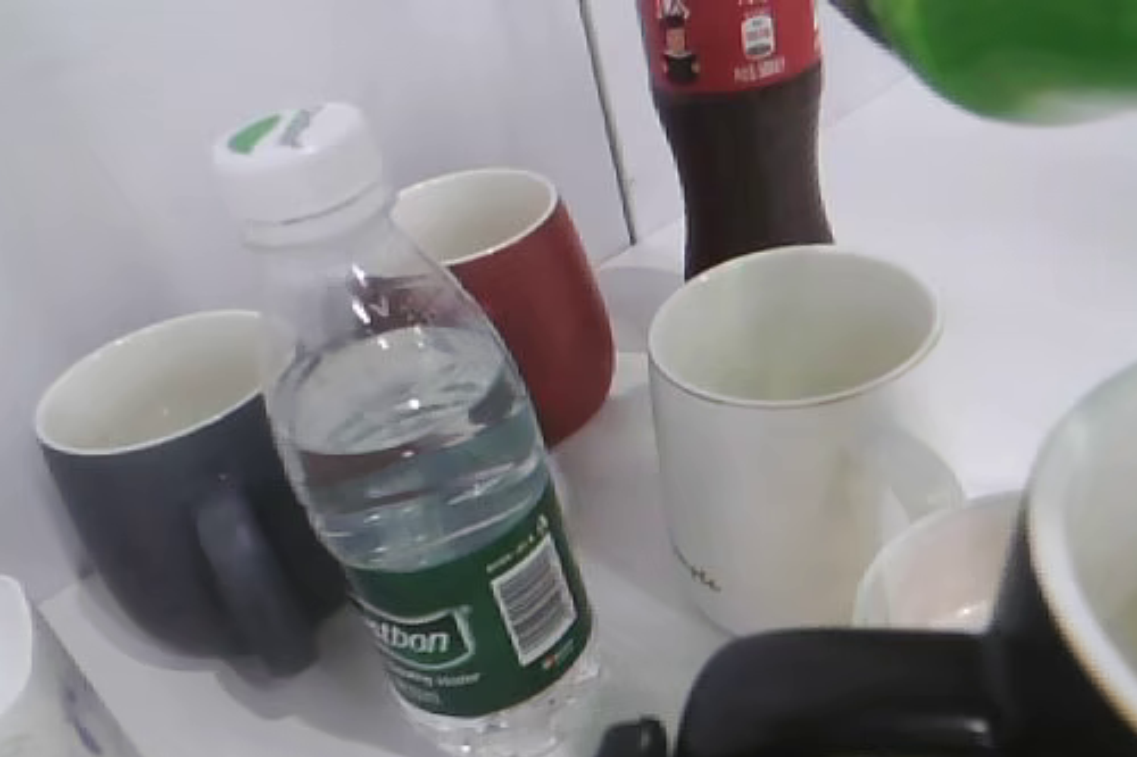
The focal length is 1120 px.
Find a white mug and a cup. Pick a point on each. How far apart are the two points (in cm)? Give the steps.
White mug: pixel (781, 351), depth ≈ 34.6 cm
Cup: pixel (251, 589), depth ≈ 30.6 cm
Gap across the image ≈ 16.4 cm
Depth gap = 34.6 - 30.6 = 4.0 cm
Straight-line distance = √(gap across the image² + depth gap²) = √(16.4² + 4.0²) = 16.9 cm
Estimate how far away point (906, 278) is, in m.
0.308
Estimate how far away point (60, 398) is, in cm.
34.8
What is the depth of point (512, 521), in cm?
26.7
